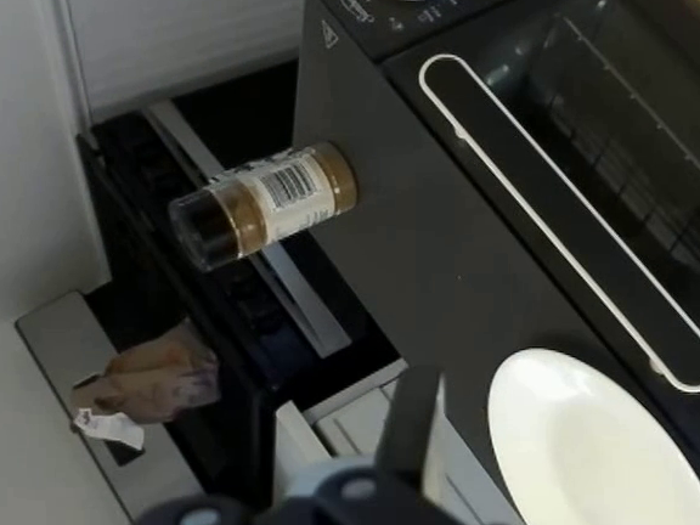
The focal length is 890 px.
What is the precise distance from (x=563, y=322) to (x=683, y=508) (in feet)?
0.337

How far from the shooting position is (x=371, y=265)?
1.924ft

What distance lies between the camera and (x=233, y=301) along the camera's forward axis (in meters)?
1.812

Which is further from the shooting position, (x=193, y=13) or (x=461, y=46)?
(x=193, y=13)

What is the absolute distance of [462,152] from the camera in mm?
438

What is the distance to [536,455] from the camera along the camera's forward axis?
1.559 ft

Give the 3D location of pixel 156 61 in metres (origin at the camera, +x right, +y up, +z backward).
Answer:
(-0.409, 0.438, -2.077)

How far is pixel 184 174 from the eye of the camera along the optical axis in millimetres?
2011

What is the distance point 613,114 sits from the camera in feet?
1.593

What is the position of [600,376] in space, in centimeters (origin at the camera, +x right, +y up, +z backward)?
(11.1, -5.0, -38.2)

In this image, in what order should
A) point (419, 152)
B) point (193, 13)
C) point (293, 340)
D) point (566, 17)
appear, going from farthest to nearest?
1. point (193, 13)
2. point (293, 340)
3. point (566, 17)
4. point (419, 152)

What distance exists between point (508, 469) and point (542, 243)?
0.156m

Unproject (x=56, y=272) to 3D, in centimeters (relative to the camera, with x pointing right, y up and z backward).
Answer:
(-71.2, -2.8, -239.9)

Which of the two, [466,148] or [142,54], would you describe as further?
[142,54]

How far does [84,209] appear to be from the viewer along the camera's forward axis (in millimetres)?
2281

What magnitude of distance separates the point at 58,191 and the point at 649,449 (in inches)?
78.36

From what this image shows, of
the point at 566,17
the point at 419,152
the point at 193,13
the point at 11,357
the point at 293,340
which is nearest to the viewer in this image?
the point at 419,152

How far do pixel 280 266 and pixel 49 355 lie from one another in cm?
83.6

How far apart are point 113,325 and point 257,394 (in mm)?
789

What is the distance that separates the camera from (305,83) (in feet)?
1.839

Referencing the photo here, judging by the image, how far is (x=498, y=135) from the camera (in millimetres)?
416

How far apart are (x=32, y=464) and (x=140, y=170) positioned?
2.377 feet

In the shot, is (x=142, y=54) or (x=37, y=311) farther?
(x=37, y=311)
